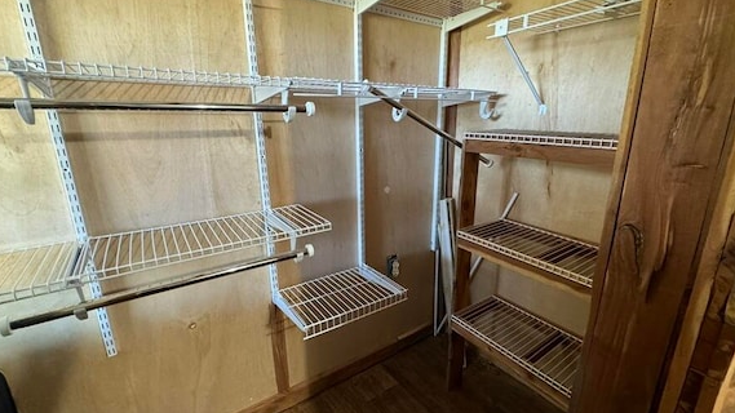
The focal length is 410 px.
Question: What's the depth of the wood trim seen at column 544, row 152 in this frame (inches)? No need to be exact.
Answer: 55

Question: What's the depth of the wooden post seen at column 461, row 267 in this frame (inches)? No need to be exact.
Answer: 70

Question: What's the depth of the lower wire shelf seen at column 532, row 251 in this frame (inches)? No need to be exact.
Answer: 61

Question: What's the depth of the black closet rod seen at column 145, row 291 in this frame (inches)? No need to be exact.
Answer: 49

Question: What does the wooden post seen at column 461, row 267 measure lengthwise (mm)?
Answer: 1048

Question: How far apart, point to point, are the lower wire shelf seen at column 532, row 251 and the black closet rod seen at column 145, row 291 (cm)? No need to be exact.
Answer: 135

